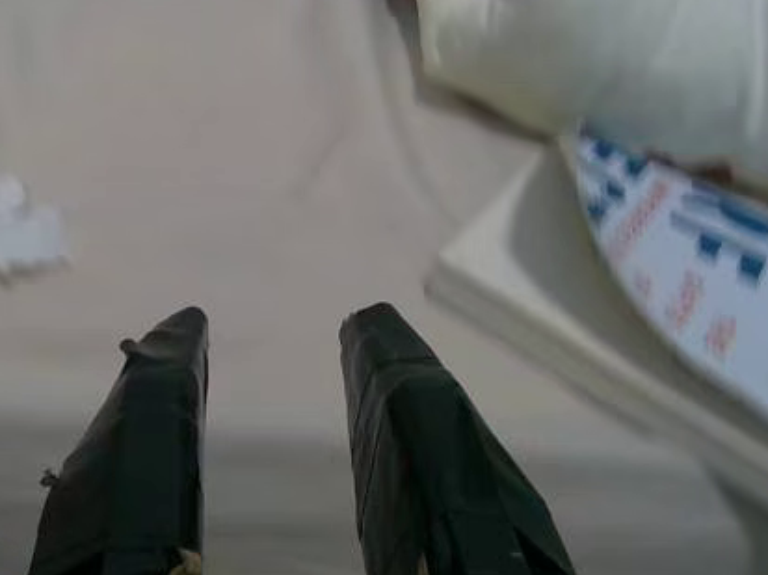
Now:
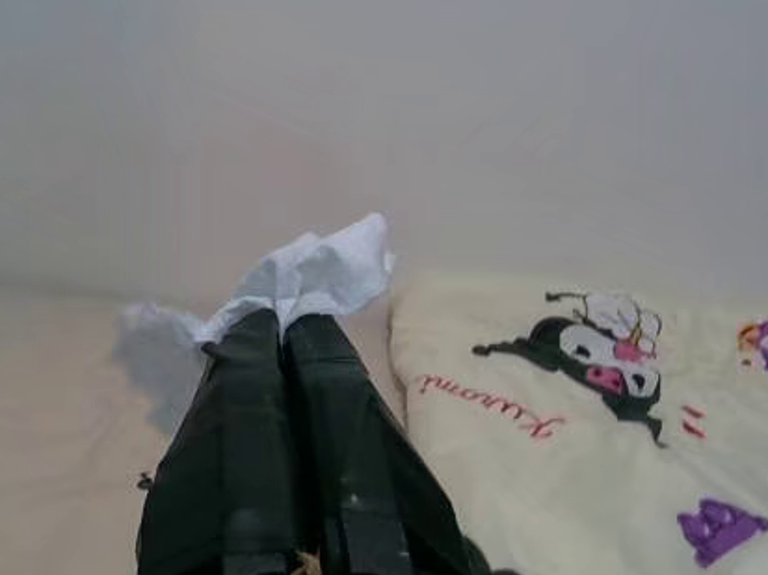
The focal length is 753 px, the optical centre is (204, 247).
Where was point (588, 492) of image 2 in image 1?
out of view
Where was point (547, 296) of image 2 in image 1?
out of view
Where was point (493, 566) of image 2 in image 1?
out of view
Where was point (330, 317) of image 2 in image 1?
on the gripper
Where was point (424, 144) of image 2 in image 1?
out of view
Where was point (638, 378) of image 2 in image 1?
out of view
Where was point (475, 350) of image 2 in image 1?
out of view
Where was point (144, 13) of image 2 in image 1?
out of view
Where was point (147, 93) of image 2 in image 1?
out of view
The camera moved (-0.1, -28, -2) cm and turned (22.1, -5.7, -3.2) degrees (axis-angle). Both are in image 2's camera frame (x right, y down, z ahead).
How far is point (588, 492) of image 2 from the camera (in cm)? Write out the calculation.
Match in image 1: out of view, so can't triangulate
Depth by eye: about 66.2 cm
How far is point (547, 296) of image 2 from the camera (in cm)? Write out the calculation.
Match in image 1: out of view, so can't triangulate
Depth by eye: about 93.5 cm
